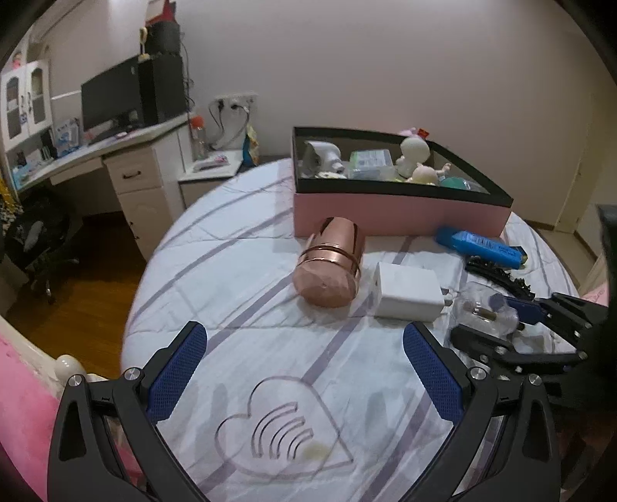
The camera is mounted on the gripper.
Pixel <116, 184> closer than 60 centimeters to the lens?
no

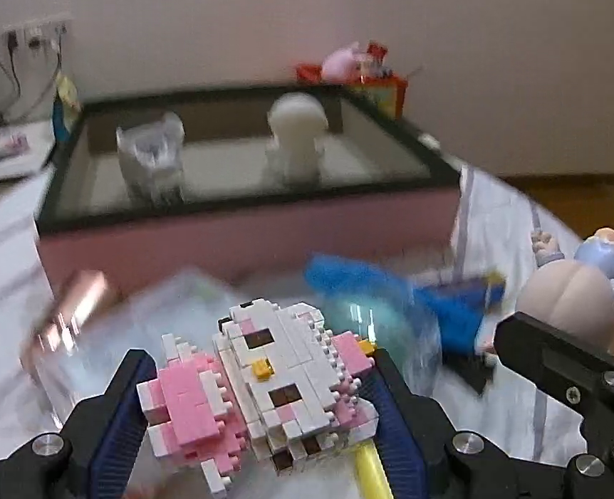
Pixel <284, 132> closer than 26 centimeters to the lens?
no

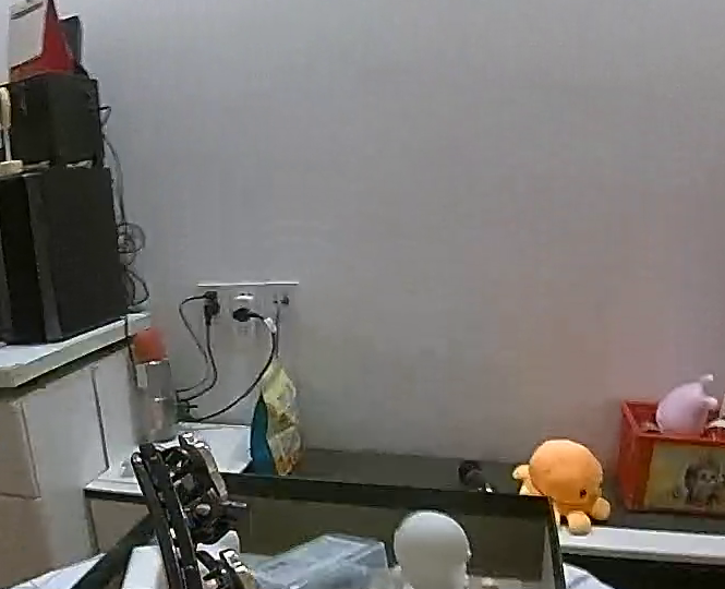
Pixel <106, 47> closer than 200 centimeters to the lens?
yes

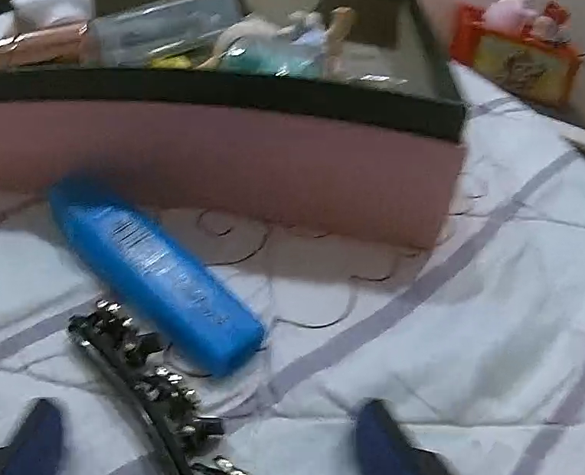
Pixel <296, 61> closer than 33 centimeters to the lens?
yes

